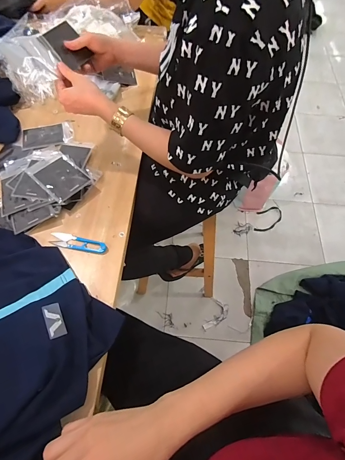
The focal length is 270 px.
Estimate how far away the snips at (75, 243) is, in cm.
55.6
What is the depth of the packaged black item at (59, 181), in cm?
60.4
